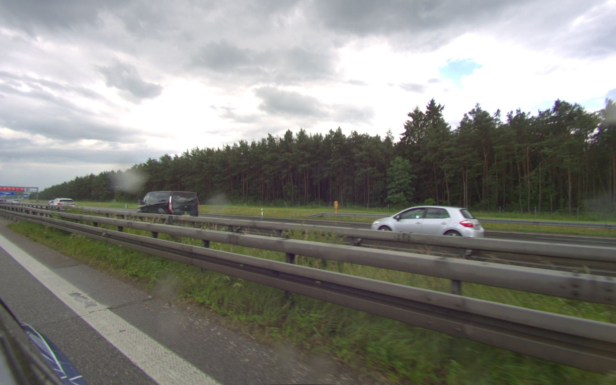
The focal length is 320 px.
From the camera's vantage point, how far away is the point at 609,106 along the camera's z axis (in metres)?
35.9

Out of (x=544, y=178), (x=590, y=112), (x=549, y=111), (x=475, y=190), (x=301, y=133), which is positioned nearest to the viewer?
(x=590, y=112)

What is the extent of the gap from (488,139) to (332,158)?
78.3 feet

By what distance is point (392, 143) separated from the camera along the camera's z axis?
62.6m

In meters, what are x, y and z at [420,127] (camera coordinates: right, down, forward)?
(22.11, -11.76, 60.26)

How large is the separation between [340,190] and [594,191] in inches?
1427

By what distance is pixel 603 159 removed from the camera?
37340mm

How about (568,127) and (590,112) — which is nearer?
(590,112)

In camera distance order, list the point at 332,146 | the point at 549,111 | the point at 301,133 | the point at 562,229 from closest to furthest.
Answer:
1. the point at 562,229
2. the point at 549,111
3. the point at 332,146
4. the point at 301,133

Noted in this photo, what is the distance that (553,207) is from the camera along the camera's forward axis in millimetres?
38602

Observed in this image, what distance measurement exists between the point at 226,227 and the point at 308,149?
52.0 meters

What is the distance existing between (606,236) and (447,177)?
54.0 meters

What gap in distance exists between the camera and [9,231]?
1418 cm

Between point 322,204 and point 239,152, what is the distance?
75.7 ft

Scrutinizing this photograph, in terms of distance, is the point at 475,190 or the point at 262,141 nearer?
the point at 475,190

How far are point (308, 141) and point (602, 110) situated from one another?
133 feet

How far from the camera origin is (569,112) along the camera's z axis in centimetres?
3814

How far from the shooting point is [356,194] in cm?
5788

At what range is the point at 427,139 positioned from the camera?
52.4m

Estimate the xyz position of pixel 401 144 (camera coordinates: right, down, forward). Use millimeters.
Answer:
(18959, -8729, 61788)

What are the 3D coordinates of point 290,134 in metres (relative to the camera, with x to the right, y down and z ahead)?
(-2.63, -11.82, 68.29)

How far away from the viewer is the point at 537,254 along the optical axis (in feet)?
14.6

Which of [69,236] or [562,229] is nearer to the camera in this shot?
[562,229]
